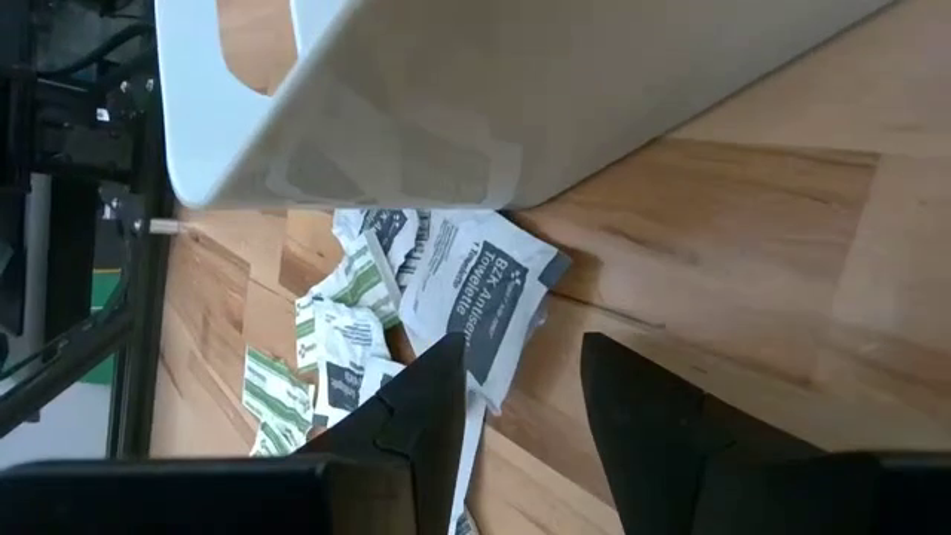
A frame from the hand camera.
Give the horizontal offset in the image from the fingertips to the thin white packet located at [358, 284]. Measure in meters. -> That's 0.060 meters to the left.
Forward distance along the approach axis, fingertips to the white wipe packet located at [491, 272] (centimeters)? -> 3.0 centimeters from the fingertips.
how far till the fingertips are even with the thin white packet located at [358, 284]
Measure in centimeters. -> Around 7.8 centimeters forward.
